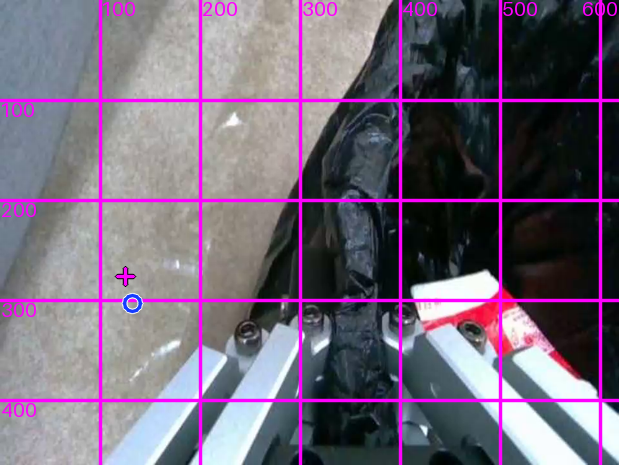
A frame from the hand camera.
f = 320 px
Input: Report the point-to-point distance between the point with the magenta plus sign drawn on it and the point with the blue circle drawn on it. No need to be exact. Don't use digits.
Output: two centimetres
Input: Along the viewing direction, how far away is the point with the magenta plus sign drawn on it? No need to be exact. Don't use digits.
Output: thirty-four centimetres
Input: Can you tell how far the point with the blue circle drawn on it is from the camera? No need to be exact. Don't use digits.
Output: thirty-three centimetres
